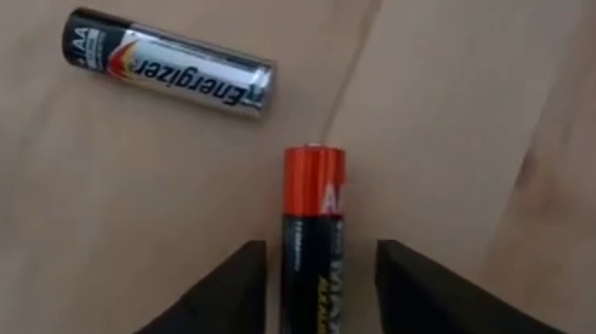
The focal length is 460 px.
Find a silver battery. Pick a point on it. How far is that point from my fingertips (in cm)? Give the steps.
Where the fingertips would meet: at (317, 262), depth ≈ 11.0 cm
Silver battery: at (173, 63), depth ≈ 10.4 cm
Ahead = object depth − fingertip depth = 10.4 − 11.0 = -0.6 cm
Right of the fingertips ≈ -3.3 cm
Down from the fingertips ≈ -4.6 cm
Straight-line distance = √(ahead² + right² + down²) = √((-0.6)² + (-3.3)² + (-4.6)²) = 5.7 cm
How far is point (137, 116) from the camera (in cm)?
11.5
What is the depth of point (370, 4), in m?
0.115
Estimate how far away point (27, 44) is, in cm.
11.7
